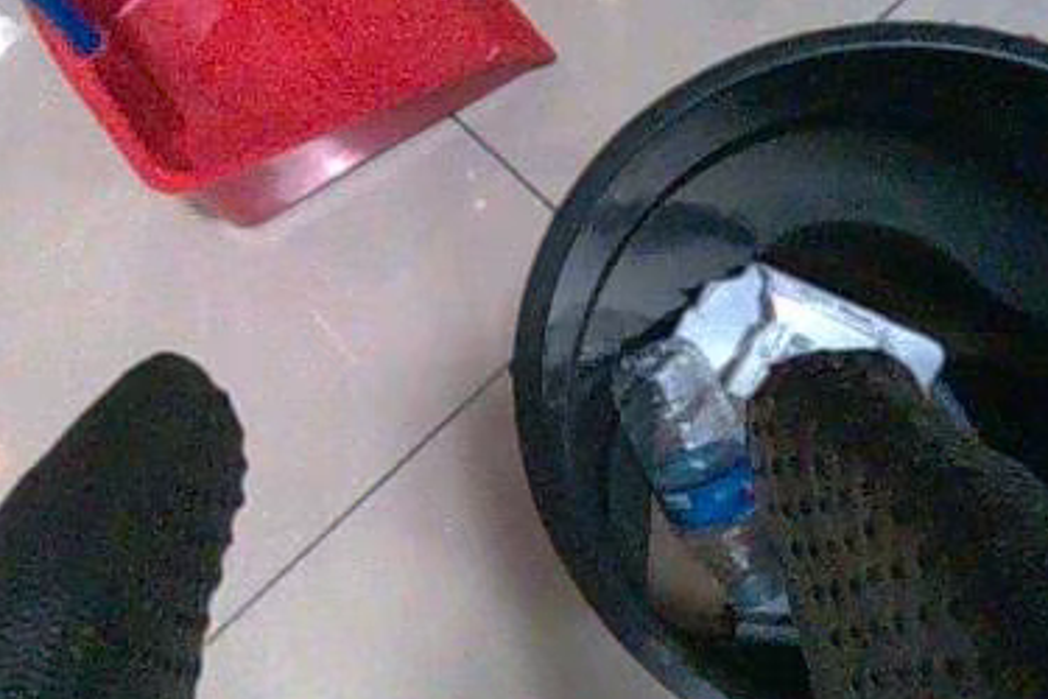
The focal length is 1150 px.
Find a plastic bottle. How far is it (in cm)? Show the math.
Position in the image: (680, 415)
Edge pixels: (645, 350), (775, 610)
Size in the image = sqrt((775 - 645)^2 + (610 - 350)^2) = 291 px
True size: about 15.2 cm
Distance from the camera = focal length * true size / size in the image = 1150 * 15.2 / 291 = 60.1 cm
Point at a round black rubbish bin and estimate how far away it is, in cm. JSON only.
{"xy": [985, 185], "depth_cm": 47.5}
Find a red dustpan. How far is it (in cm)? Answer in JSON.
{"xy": [294, 18], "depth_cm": 78.2}
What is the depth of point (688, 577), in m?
0.62
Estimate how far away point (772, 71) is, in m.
0.43
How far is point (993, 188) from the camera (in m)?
0.47
